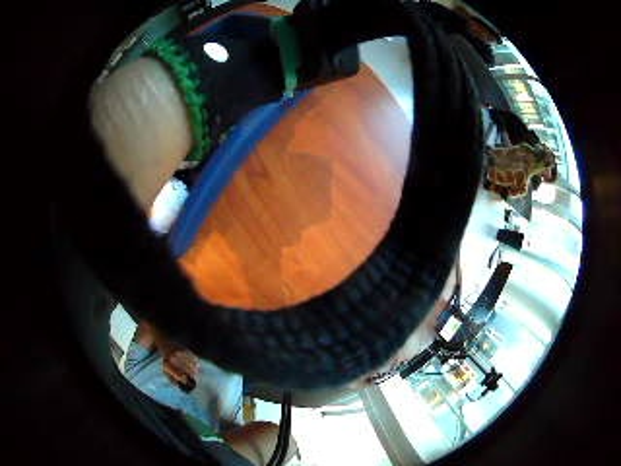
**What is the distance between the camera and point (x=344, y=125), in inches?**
about 8.1 inches

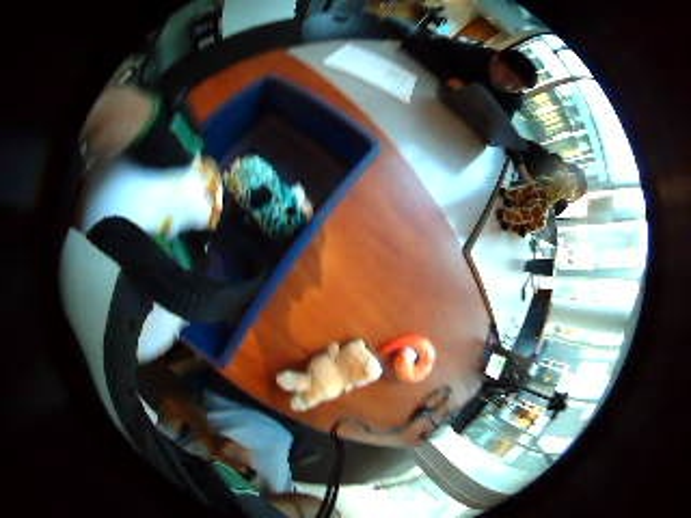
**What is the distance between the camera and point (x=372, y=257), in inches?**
about 12.1 inches

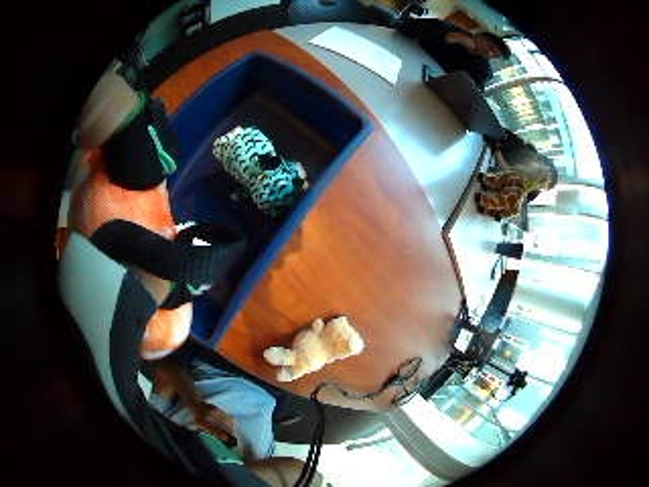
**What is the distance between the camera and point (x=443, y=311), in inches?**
about 17.0 inches

